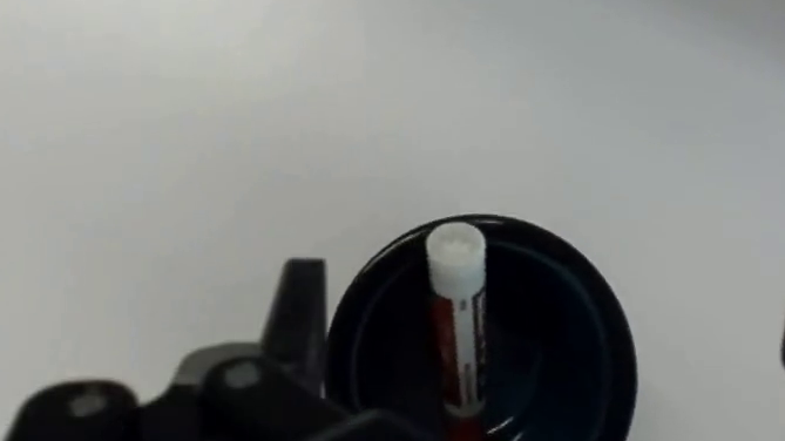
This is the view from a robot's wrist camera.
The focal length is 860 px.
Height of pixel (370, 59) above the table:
0.0 cm
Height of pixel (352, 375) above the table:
9.1 cm
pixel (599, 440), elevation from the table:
9.1 cm
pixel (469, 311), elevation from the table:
9.4 cm
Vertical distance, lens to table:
36.9 cm
